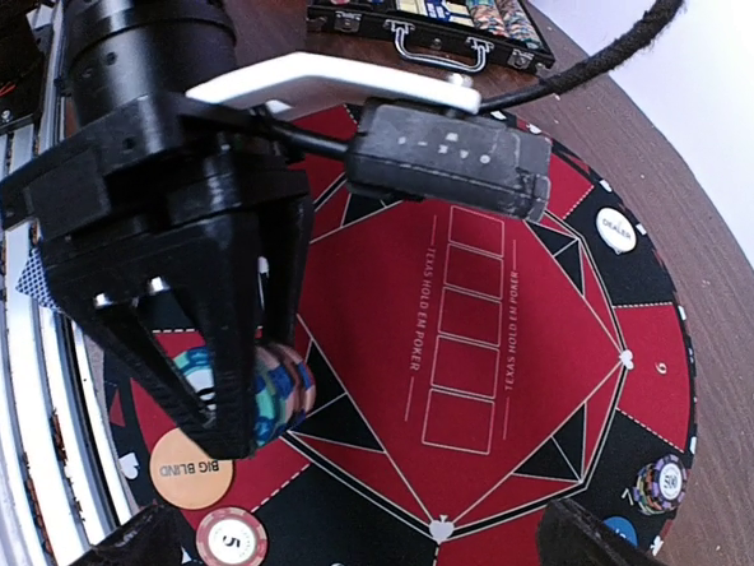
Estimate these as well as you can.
Horizontal centring requires the white dealer button to move toward the left.
The way the held chips must go, vertically in the frame, to land at the white dealer button is up.
The side of the image the held chips must move toward to reach the white dealer button is the right.
Compared with the white dealer button, the held chips is, in distance from the camera, closer.
